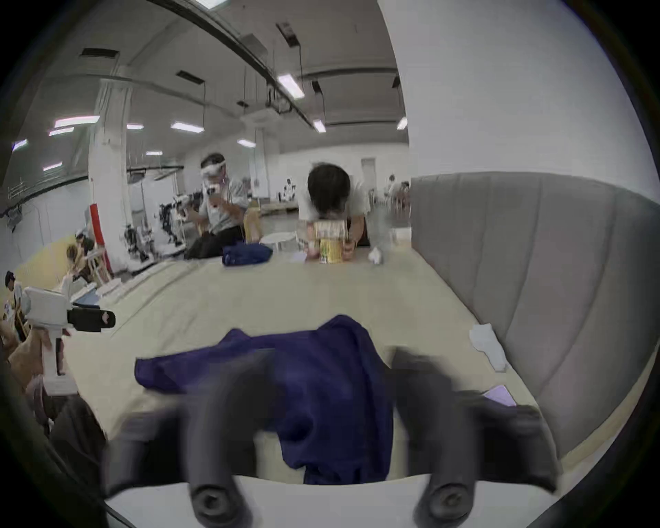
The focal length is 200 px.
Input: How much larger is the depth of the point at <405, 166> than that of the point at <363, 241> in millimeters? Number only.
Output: 7115
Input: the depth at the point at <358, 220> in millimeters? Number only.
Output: 1056
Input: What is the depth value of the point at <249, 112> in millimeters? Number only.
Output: 4149
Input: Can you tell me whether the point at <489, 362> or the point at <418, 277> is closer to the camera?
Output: point at <489, 362>
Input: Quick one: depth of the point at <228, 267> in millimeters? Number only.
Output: 965
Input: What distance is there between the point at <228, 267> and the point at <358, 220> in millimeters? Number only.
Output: 756
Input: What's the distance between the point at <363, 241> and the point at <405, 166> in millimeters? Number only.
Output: 9134
